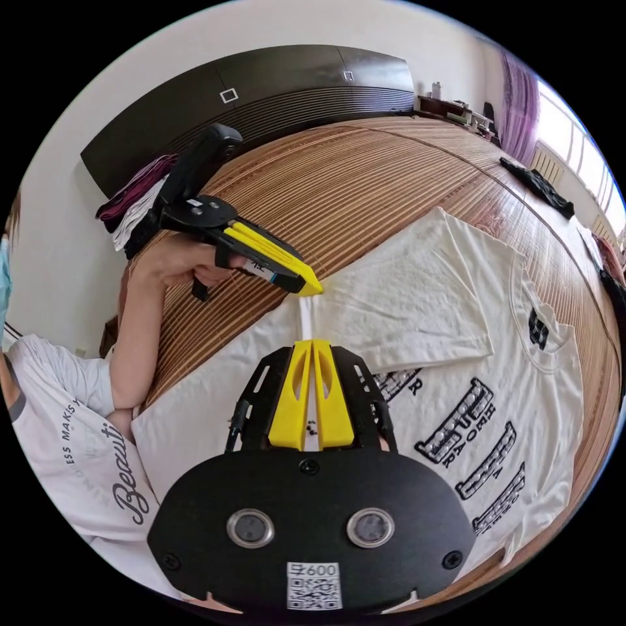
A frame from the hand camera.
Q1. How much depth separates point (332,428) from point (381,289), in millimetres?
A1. The gap is 180 millimetres.

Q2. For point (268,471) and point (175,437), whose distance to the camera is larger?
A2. Point (175,437), I'd say.

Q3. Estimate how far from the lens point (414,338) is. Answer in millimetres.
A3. 207 millimetres or so.

